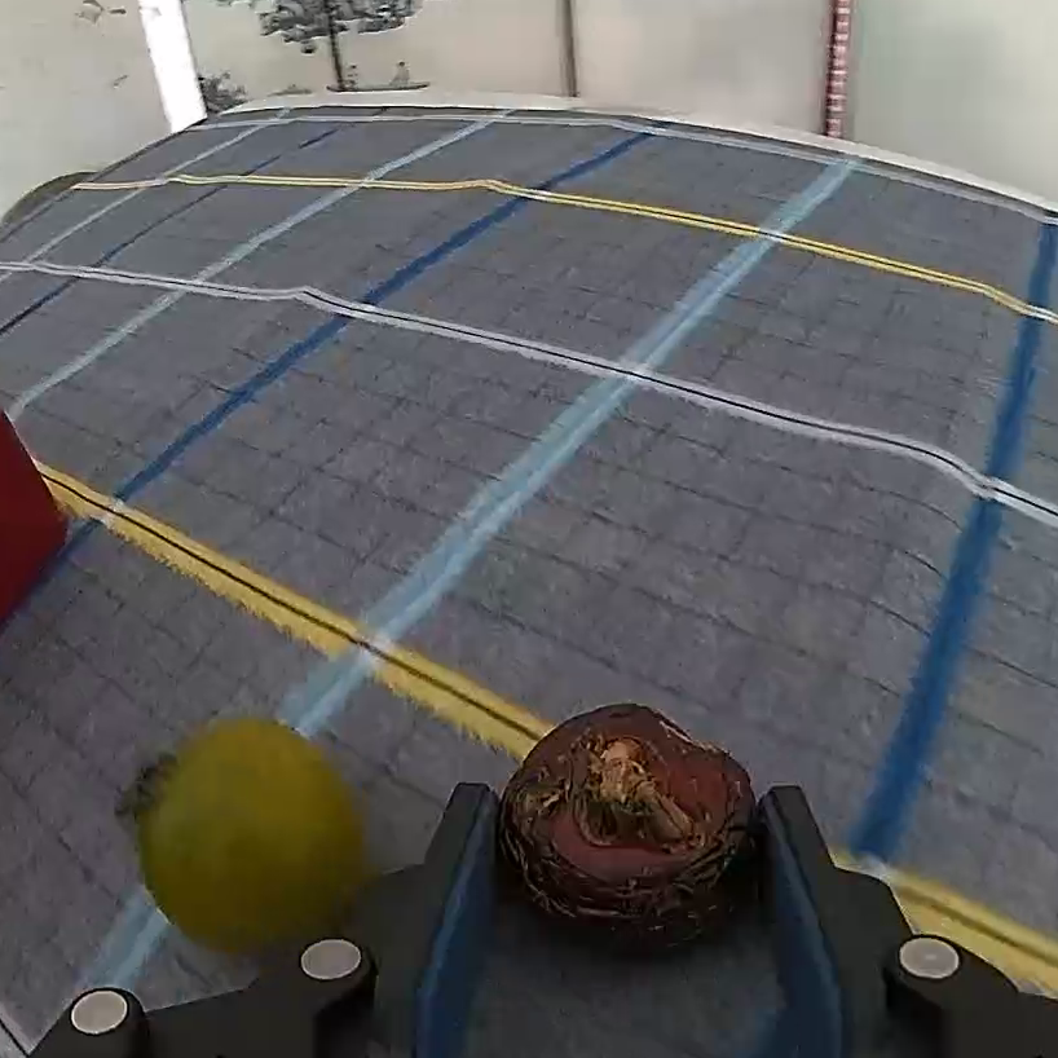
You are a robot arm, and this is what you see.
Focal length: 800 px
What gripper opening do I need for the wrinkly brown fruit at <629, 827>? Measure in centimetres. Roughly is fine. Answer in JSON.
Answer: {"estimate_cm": 4}
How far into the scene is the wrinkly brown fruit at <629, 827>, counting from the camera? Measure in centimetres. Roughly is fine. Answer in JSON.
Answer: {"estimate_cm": 10}
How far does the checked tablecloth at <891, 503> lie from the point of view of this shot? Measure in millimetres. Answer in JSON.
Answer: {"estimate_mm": 177}
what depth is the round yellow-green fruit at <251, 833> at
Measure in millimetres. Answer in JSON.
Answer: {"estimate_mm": 100}
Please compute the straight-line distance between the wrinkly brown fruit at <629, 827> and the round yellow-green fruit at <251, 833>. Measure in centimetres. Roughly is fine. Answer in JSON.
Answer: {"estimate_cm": 5}
